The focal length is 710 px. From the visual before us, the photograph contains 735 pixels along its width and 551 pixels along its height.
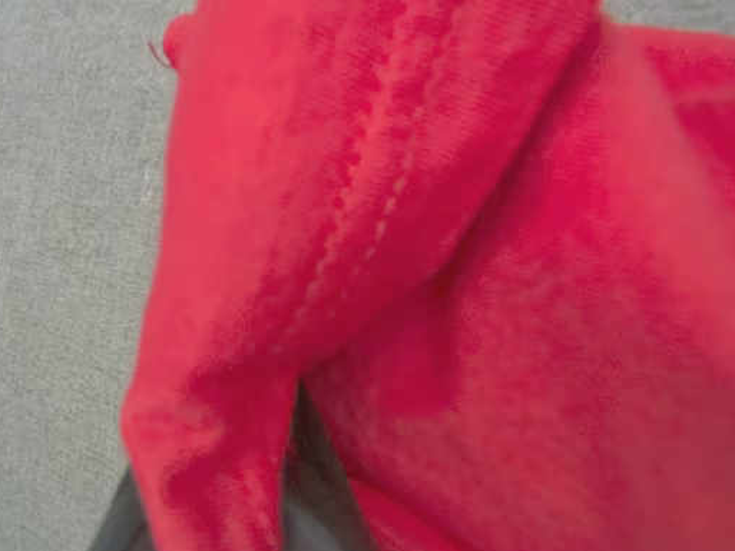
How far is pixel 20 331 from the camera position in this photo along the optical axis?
9.25 inches

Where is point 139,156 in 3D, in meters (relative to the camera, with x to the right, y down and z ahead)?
(-0.073, -0.039, 0.221)

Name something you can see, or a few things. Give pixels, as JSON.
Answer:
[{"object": "garment", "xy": [582, 295]}]

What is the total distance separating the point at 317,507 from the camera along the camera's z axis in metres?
0.075

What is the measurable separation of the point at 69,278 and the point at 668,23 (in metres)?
0.181

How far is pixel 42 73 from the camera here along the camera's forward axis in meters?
0.263

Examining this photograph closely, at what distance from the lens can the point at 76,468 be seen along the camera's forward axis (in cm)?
20.7

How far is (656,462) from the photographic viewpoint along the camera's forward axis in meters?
0.102

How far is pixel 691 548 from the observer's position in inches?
3.99

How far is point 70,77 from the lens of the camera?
0.824 ft

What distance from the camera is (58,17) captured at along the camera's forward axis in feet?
0.878

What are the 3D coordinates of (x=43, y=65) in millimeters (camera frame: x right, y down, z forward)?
(-127, -85, 263)

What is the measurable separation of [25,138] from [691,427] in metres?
0.246
